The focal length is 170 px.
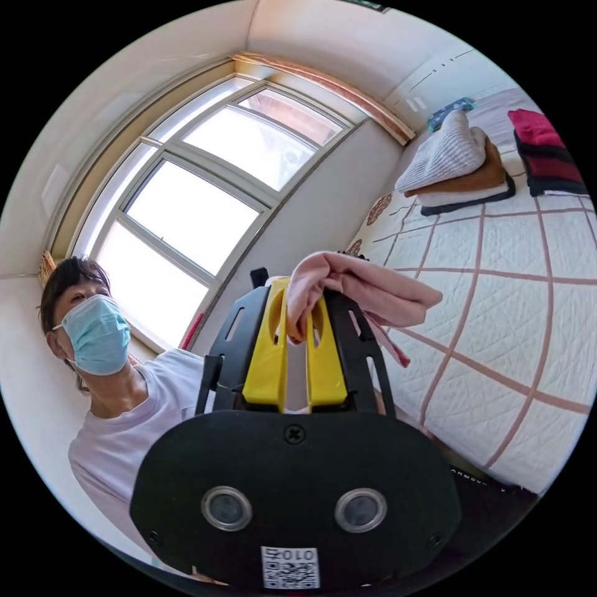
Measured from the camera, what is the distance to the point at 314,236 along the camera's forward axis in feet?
3.453

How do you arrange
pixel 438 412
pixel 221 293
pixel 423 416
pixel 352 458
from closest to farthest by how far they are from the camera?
pixel 352 458 → pixel 438 412 → pixel 423 416 → pixel 221 293

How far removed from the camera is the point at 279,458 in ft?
0.129

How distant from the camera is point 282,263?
1037mm

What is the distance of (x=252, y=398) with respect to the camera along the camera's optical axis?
0.060 metres

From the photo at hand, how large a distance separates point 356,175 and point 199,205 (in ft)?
3.855

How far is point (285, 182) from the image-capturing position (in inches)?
44.69

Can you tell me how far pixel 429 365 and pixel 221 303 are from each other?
41.52 inches

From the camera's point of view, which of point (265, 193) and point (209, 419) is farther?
point (265, 193)

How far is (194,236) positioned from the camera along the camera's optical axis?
1.080 metres

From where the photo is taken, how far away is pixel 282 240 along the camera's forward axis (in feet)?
3.334

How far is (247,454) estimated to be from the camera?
1.54 inches

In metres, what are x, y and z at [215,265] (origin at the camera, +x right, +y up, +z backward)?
(-0.602, 0.290, -1.149)

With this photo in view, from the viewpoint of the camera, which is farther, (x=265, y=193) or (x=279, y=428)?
(x=265, y=193)

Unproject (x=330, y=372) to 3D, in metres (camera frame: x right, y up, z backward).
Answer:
(0.013, -0.028, -0.068)

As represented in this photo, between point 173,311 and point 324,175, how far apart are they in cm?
148.5

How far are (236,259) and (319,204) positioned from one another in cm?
63.8

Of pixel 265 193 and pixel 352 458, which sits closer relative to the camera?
pixel 352 458

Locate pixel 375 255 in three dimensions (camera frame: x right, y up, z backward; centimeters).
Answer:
(34.1, 22.7, -72.6)

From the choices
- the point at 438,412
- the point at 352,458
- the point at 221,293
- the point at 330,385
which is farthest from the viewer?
the point at 221,293

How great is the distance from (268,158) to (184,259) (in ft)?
3.292

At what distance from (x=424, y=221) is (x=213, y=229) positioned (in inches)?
49.64

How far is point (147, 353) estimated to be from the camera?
1.005 meters
